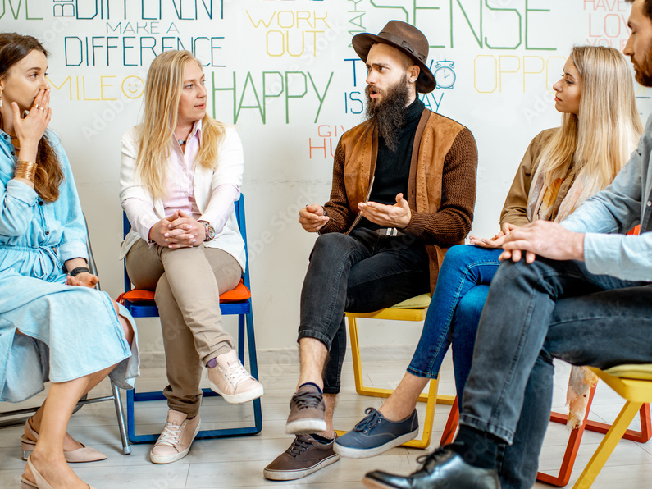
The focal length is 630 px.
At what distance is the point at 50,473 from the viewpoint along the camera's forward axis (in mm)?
1883

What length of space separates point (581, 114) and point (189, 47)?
6.03 ft

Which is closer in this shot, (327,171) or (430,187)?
(430,187)

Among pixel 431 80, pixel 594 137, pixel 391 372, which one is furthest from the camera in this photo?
pixel 391 372

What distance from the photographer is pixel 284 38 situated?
3.08 metres

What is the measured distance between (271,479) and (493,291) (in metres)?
1.00

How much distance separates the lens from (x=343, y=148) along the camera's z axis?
2.74 m

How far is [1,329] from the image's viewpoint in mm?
2040

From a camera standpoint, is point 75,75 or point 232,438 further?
point 75,75

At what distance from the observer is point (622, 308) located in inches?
57.7

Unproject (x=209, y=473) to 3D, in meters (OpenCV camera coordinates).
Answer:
(-0.38, 0.76, 2.12)

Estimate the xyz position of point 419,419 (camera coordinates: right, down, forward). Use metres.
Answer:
(0.37, 0.69, 2.50)

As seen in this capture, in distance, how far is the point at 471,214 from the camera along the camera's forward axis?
245 centimetres

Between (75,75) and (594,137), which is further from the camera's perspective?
(75,75)

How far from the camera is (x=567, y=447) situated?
2041mm

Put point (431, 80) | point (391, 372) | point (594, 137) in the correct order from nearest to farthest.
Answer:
point (594, 137)
point (431, 80)
point (391, 372)

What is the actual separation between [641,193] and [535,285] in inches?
20.3

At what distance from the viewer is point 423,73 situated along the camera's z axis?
267 cm

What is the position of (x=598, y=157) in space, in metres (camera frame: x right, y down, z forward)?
(0.93, -0.30, 2.13)

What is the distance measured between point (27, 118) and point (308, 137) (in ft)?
4.39

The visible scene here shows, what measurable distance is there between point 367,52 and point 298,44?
0.44 meters

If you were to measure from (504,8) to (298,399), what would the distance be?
7.53ft

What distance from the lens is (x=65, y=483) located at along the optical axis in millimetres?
1881
